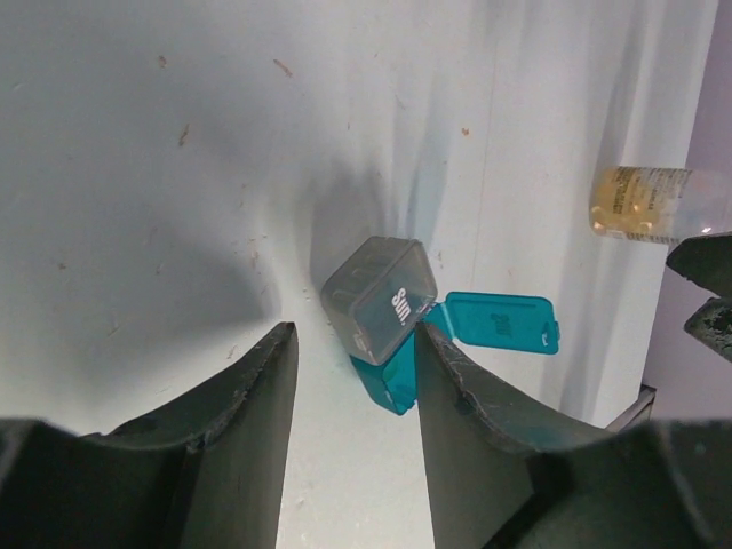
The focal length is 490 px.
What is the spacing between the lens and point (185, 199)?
0.126m

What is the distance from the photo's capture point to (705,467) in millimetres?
32

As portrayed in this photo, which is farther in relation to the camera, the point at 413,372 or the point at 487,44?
the point at 487,44

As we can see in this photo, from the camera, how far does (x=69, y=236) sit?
108mm

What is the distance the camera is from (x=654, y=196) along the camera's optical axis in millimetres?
319

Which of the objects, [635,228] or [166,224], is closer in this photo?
[166,224]

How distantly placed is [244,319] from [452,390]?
0.242ft

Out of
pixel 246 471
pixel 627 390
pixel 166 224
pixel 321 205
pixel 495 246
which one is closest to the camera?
pixel 246 471

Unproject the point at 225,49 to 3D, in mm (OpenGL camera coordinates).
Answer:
(-36, 58, -127)

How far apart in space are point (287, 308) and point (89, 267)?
6.1cm

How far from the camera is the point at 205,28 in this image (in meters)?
0.122

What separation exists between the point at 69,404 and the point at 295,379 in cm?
6.5

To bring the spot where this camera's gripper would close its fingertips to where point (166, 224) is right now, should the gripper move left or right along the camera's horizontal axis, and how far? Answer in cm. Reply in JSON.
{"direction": "left", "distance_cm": 4.7}

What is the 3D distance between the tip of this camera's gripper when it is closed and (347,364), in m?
0.039

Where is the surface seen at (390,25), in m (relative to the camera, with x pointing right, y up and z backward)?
(0.008, 0.086, -0.169)

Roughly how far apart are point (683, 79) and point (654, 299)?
0.232 metres

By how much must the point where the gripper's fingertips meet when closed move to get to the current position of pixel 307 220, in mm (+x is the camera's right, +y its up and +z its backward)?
(-15, 37, -8)

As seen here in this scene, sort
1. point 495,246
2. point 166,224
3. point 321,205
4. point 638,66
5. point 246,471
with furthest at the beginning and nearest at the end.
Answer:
point 638,66 → point 495,246 → point 321,205 → point 166,224 → point 246,471

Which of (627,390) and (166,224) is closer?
(166,224)

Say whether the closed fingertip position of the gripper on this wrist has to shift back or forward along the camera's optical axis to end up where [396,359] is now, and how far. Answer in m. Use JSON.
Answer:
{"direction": "forward", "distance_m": 0.022}

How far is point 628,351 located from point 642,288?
0.220 feet

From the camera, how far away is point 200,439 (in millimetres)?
67

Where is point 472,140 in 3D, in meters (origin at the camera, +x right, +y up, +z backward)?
(0.048, 0.060, -0.221)

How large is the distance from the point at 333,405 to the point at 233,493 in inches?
4.06

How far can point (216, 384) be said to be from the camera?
9.6 centimetres

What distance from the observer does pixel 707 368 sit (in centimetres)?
60.6

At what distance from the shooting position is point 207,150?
128 mm
